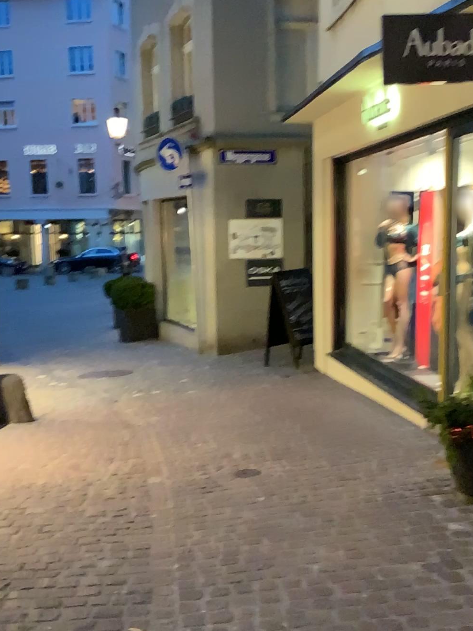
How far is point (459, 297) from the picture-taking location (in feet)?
16.2

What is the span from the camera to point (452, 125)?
15.6 feet

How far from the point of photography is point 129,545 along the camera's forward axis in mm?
3654

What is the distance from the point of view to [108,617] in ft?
9.50

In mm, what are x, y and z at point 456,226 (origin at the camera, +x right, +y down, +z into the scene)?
(1426, -581, 4903)

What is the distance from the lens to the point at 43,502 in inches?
171

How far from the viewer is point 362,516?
3.91 m

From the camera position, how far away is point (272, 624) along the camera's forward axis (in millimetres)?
2787

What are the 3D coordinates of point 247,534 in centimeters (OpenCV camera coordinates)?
(6, 108, 374)

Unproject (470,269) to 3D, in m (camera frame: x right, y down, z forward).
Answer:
(1.48, -0.29, 4.76)

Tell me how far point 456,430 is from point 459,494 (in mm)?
362

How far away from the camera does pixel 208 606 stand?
2.96 meters

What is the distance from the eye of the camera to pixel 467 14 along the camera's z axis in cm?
423
